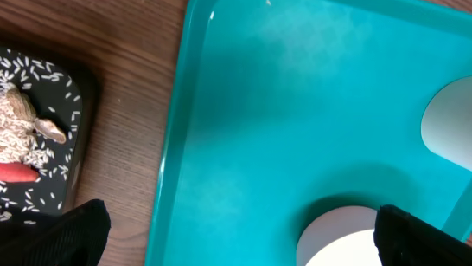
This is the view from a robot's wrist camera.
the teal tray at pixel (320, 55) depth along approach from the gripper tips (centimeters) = 15
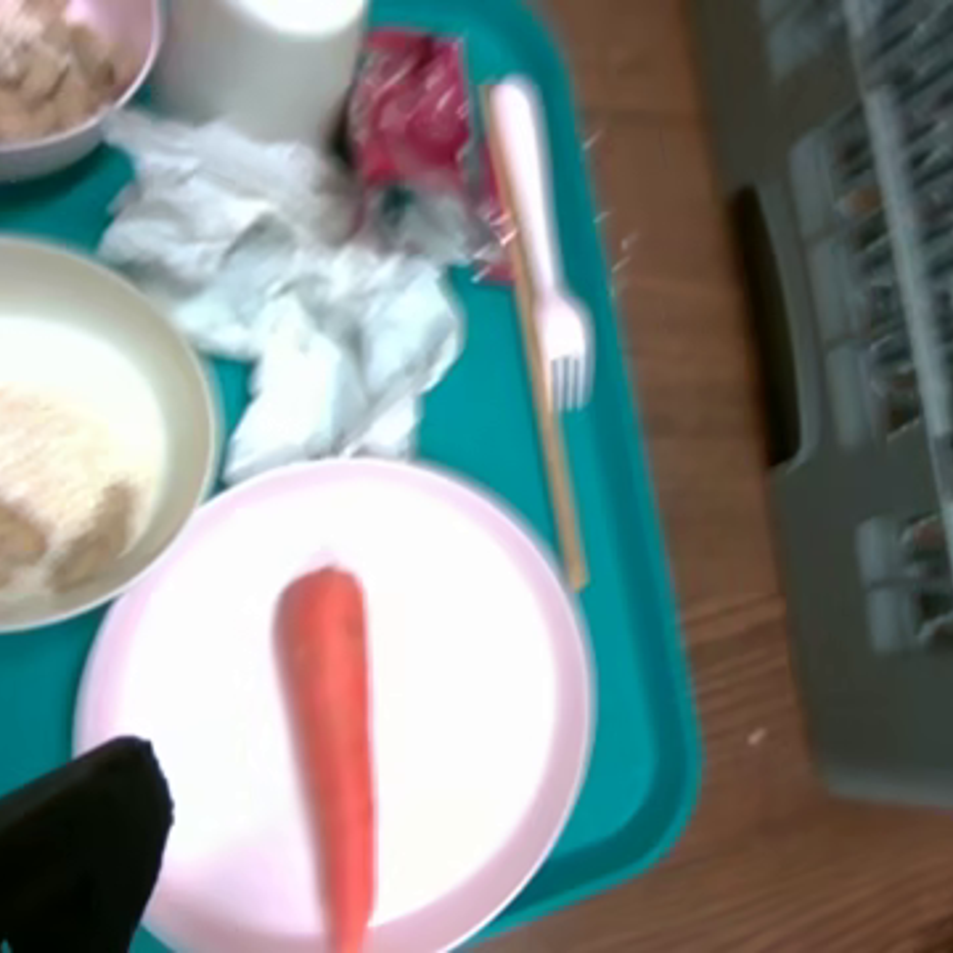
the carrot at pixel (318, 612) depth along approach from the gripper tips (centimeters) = 18
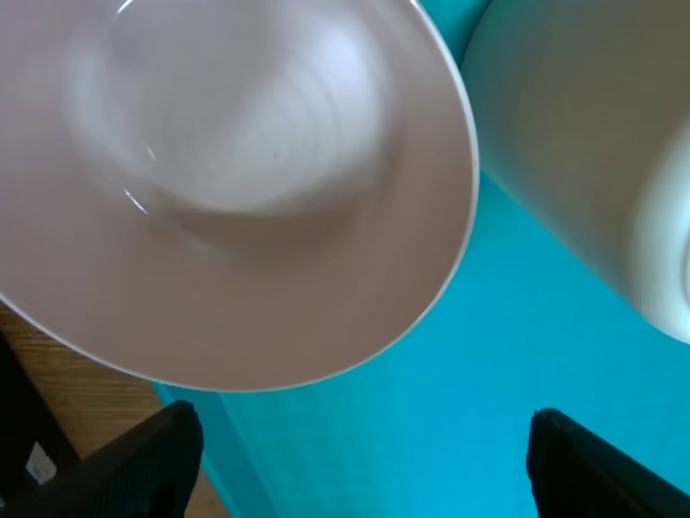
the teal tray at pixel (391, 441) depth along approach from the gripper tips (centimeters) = 10
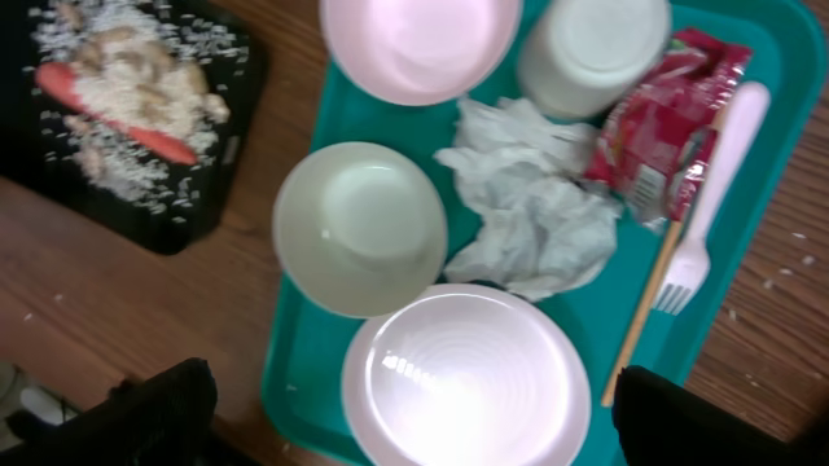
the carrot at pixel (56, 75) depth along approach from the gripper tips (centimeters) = 27
